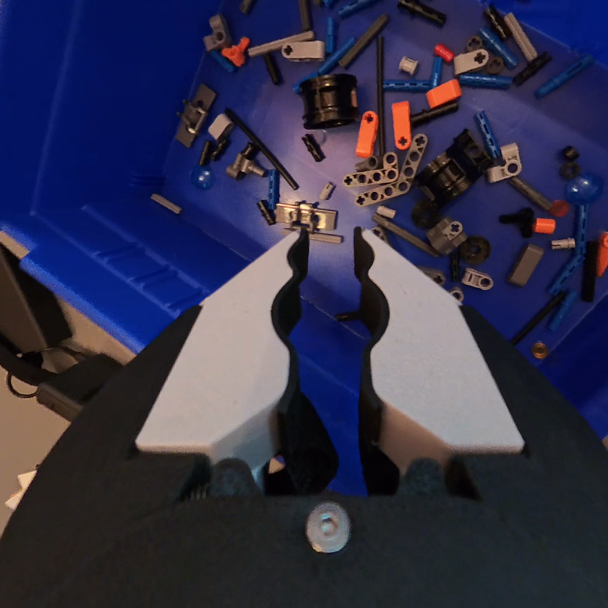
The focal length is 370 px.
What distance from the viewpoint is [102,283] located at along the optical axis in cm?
18.1

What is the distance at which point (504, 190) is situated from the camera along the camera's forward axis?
0.178 metres

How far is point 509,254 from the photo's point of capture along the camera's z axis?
18.8cm

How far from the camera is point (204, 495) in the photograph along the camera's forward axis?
67mm

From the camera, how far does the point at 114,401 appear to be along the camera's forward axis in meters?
0.076

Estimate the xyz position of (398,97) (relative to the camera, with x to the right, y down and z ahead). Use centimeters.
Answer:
(5.1, -11.0, 18.1)

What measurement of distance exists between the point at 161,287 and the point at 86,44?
4.49 inches

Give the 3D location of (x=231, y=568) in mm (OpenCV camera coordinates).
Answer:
(-9, 32, 49)

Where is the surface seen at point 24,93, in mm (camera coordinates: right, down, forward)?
(-118, -91, 158)

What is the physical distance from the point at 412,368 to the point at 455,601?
3.9 centimetres

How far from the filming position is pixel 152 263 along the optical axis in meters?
0.206

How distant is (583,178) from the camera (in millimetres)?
161

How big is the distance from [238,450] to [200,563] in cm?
2.0

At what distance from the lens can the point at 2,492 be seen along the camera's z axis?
1.724ft

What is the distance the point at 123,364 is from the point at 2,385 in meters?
0.192

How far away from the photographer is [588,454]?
6.1 centimetres
